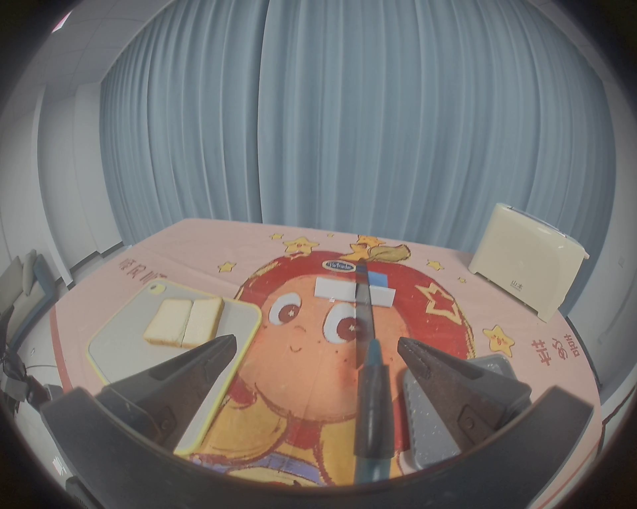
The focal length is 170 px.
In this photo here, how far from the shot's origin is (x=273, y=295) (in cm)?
25.5

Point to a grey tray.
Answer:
(431, 415)

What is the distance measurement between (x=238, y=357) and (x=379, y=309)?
19.2cm

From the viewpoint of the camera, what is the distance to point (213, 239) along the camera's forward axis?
16.36 inches

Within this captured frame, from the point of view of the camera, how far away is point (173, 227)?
50.5 centimetres

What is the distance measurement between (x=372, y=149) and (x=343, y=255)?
2.197ft

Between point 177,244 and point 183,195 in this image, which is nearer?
point 177,244

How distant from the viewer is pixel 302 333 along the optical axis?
200 millimetres

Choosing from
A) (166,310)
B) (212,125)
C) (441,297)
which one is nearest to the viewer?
(166,310)

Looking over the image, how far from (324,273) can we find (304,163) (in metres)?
0.749

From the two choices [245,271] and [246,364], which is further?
[245,271]

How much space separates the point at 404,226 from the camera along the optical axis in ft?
2.848

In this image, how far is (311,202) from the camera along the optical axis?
0.968 meters

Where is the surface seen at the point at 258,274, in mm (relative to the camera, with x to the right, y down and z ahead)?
(-106, 36, 298)

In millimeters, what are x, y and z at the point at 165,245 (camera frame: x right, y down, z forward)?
(-431, -26, 388)

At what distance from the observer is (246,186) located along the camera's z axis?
3.092 ft

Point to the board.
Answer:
(112,348)

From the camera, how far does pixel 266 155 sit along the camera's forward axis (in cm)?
83.0

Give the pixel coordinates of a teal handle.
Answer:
[371,392]

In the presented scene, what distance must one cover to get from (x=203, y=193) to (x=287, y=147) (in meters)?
0.769
